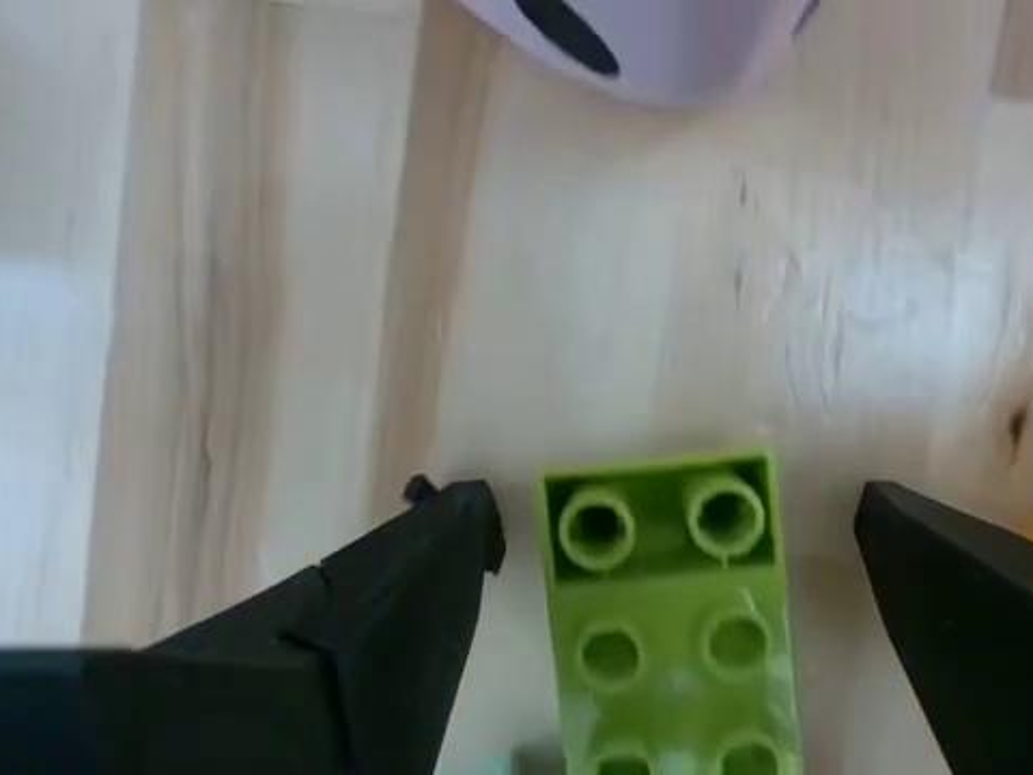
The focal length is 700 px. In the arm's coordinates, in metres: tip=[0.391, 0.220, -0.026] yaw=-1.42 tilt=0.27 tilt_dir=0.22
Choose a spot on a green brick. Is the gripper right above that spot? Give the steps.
Green brick: pixel (666, 614)
Spot straight below the gripper: (681, 508)
Offset right in the image ≈ -0.003 m
Offset up in the image ≈ -0.007 m
Image right, in the arm's axes = (cos(yaw), sin(yaw)) = (cos(-1.42), sin(-1.42)) = (0.150, -0.989)
Image up, in the arm's axes = (-sin(yaw), cos(yaw)) = (0.989, 0.150)
Move = offset right × image right + offset up × image up = -0.003 × (0.150, -0.989) + (-0.007) × (0.989, 0.150) = (-0.007, 0.002) m
Target = tip + move = (0.391, 0.220) + (-0.007, 0.002) = (0.384, 0.222) m
Distance to move = √((-0.007)² + 0.002²) = 0.007 m
Lined up (within 0.02 m)? 0.007 < 0.02, so yes
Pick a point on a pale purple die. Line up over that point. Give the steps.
Pale purple die: pixel (646, 39)
Spot straight below the gripper: (681, 508)
Offset right in the image ≈ -0.006 m
Offset up in the image ≈ 0.063 m
Image right, in the arm's axes = (cos(yaw), sin(yaw)) = (cos(-1.42), sin(-1.42)) = (0.150, -0.989)
Image up, in the arm's axes = (-sin(yaw), cos(yaw)) = (0.989, 0.150)
Move = offset right × image right + offset up × image up = -0.006 × (0.150, -0.989) + 0.063 × (0.989, 0.150) = (0.061, 0.015) m
Target = tip + move = (0.391, 0.220) + (0.061, 0.015) = (0.452, 0.235) m
Distance to move = √(0.061² + 0.015²) = 0.063 m
Lined up to begin with (within 0.02 m)? 0.063 ≥ 0.02, so no
